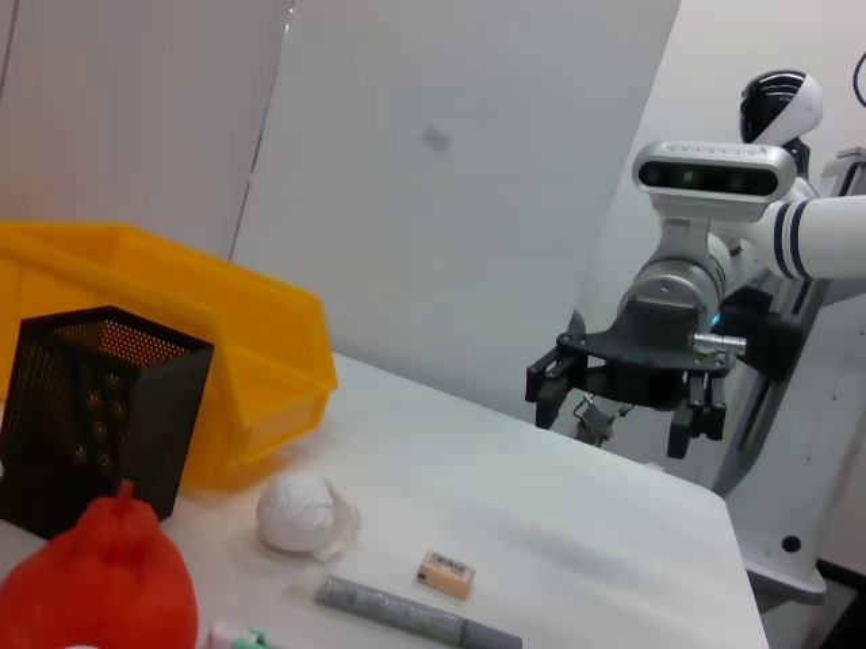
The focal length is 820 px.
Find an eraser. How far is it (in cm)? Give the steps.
Position in the image: (447, 573)
Opposite edges: (421, 565), (471, 585)
Size in the image = √((471 − 421)² + (585 − 565)²) = 54 px
True size ≈ 3.2 cm
Depth = focal length × true size / size in the image = 820 × 3.2 / 54 = 48.6 cm
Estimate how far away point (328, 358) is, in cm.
62.0
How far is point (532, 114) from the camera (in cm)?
88.4
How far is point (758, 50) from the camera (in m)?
2.29
